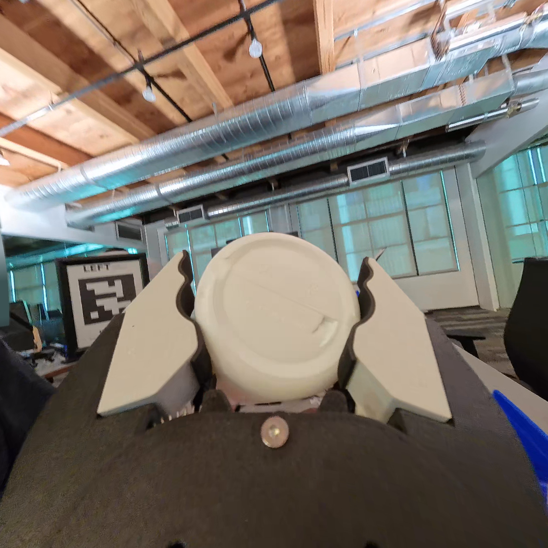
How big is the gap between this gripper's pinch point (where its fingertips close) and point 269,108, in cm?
290.3

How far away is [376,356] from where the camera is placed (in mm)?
71

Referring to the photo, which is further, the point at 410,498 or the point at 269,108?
the point at 269,108

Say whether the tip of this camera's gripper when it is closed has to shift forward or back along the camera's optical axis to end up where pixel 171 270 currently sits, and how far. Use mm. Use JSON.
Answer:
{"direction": "back", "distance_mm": 43}

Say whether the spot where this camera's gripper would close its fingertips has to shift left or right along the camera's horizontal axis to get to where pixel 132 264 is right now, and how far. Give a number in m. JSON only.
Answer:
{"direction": "left", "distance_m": 0.500}

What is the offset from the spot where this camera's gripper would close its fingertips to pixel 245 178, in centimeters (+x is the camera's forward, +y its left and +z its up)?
(343.2, 44.8, 146.9)

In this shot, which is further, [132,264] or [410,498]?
[132,264]

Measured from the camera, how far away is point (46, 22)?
191.0 centimetres

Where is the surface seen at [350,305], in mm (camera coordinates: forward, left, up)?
(98, -33, -14)

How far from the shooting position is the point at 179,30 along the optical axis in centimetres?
199.3

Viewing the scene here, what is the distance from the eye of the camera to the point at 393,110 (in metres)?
2.866

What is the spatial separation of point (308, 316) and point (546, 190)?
6.618 m

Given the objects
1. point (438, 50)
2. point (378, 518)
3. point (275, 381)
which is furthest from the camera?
point (438, 50)

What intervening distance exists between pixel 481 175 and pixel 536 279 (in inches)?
172.90

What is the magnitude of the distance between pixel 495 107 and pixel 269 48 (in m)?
2.791

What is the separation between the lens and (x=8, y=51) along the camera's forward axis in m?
1.831

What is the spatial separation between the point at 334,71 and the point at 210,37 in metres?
1.256

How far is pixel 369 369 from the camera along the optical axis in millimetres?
67

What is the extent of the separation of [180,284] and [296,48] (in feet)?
10.989

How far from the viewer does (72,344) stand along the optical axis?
0.713 metres

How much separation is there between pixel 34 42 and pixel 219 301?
11.458 ft

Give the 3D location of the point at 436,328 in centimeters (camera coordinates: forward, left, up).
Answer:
(8.1, -5.7, -1.9)

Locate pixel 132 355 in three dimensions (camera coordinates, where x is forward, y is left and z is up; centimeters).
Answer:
(7.0, 4.3, -2.5)

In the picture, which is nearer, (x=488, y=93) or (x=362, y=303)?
(x=362, y=303)

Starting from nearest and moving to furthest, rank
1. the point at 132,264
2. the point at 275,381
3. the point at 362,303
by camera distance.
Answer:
the point at 275,381
the point at 362,303
the point at 132,264

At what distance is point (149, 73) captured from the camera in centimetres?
247.2

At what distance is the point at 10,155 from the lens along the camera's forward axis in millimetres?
3251
